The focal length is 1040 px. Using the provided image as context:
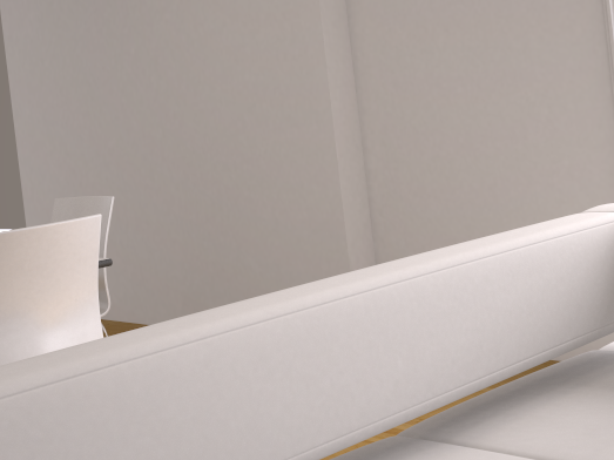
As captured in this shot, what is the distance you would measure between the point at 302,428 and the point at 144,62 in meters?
4.65

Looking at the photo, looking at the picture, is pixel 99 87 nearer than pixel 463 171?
No

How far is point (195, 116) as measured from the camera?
19.1 feet

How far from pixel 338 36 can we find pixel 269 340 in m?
3.53

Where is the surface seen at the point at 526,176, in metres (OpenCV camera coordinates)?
(0.95, -0.23, 4.48)

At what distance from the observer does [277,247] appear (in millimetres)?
5477

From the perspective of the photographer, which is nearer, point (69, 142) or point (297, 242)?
point (297, 242)

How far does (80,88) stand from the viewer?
6.66m

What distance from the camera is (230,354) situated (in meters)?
1.67

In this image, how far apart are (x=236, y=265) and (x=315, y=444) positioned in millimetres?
4030

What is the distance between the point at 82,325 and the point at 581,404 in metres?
1.83

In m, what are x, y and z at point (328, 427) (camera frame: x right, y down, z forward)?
(0.04, 0.33, 1.77)

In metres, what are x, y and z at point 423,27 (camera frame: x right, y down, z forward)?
(0.54, -0.94, 4.75)

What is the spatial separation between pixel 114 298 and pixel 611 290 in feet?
15.6

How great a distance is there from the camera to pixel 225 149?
5.66 metres

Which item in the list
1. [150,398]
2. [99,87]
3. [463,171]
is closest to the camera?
[150,398]

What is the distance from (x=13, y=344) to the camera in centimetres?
326

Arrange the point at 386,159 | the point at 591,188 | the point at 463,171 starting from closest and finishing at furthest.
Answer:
the point at 591,188 → the point at 463,171 → the point at 386,159

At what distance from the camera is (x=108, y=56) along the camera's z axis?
6.37 meters

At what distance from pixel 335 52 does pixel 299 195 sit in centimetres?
76

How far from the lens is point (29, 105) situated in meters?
7.16

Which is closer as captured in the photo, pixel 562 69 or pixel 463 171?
pixel 562 69

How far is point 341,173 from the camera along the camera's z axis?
506 cm
